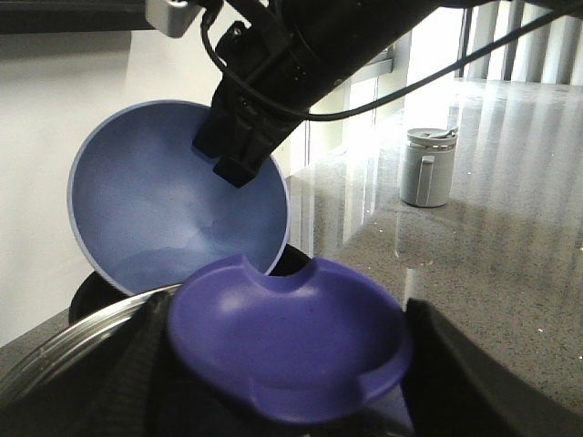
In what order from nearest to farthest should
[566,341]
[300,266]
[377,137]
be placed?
1. [300,266]
2. [566,341]
3. [377,137]

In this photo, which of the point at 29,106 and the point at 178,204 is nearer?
the point at 178,204

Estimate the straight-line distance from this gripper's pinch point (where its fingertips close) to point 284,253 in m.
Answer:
0.214

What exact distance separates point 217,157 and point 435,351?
0.274m

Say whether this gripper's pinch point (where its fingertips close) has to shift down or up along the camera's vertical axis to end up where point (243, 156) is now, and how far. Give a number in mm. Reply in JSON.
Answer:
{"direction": "up", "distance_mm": 60}

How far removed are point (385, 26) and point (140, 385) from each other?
0.703ft

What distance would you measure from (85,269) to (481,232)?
0.561 m

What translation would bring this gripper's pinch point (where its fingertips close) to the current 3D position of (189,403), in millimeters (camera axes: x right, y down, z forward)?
(-31, 29, 22)

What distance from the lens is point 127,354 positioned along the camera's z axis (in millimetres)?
81

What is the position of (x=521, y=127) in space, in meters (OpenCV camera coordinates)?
(0.670, -0.214, 1.323)

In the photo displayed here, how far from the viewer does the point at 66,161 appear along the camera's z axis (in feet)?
1.558

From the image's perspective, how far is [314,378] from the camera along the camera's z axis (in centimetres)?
9.8

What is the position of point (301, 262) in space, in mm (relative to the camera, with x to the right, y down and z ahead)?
(7, 44, 318)

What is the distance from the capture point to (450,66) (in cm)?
29.5

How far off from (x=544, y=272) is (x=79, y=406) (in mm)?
645

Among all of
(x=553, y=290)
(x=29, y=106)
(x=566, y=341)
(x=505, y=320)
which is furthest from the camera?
(x=553, y=290)

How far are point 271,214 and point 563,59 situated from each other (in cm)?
223.7

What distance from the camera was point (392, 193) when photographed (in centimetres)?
84.2

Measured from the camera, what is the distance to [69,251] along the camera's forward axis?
1.647ft

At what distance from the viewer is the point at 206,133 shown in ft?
1.073

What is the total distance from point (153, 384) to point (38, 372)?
0.069 m

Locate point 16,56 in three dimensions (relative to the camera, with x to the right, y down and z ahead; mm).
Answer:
(-250, -130, 411)

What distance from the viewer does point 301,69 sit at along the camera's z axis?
0.264 metres

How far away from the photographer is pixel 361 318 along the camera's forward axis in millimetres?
110

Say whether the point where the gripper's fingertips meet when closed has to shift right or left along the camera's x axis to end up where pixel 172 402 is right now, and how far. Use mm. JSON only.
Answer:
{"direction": "left", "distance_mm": 37}

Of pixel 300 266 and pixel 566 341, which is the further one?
pixel 566 341
